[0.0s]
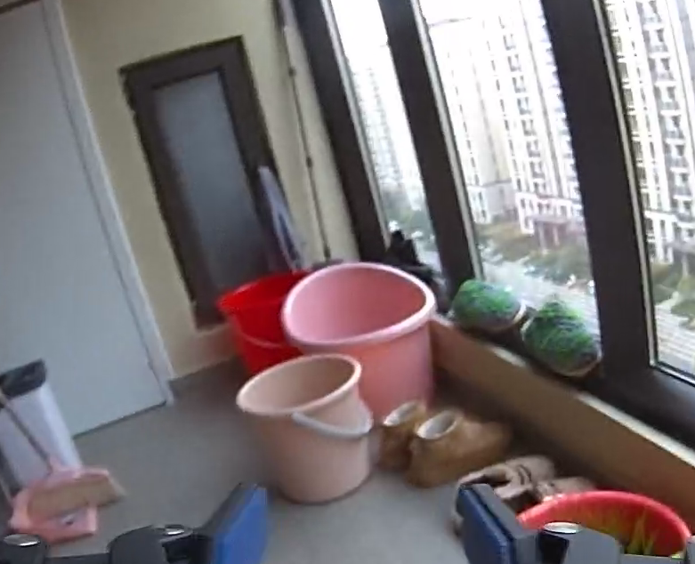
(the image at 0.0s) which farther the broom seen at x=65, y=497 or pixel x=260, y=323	Pixel x=260, y=323
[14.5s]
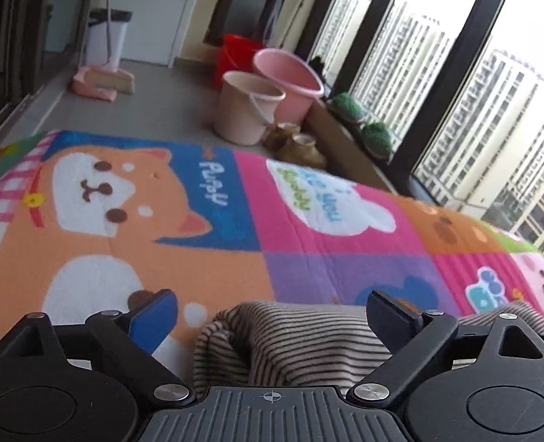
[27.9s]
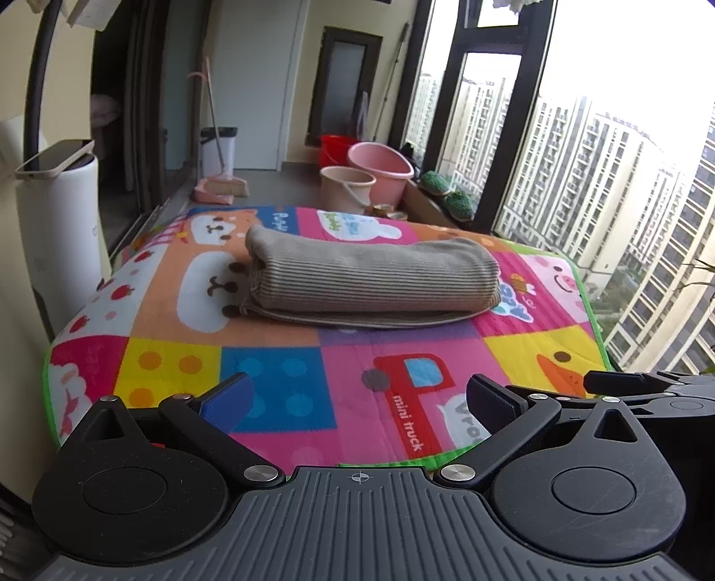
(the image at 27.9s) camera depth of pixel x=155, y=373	0.26m
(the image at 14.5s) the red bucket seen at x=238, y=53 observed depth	1.90m
